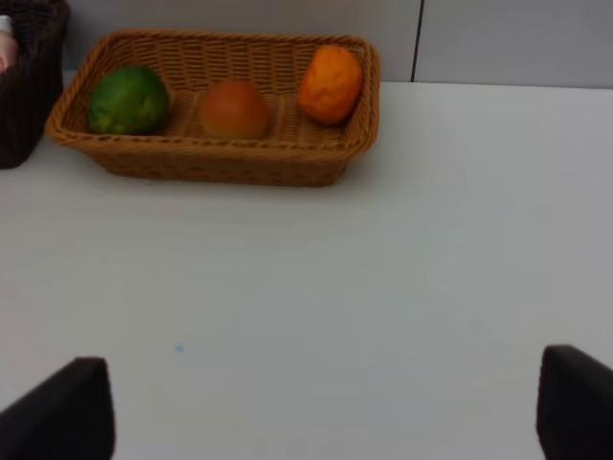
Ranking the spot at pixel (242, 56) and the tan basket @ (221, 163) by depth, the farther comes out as the spot at pixel (242, 56).
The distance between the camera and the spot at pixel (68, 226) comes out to 530 mm.
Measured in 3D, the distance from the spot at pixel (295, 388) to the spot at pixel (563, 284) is 235 mm.
